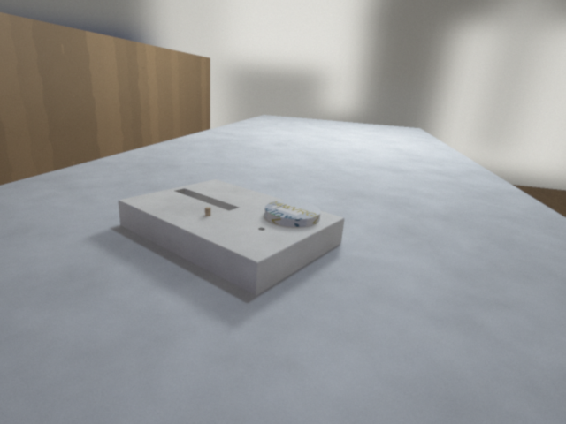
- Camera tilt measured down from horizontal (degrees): 20°
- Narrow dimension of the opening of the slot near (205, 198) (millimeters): 13 millimeters
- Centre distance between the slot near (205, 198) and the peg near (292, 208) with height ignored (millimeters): 83 millimeters
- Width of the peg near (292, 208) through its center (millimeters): 45 millimeters
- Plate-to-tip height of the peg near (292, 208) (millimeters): 6 millimeters
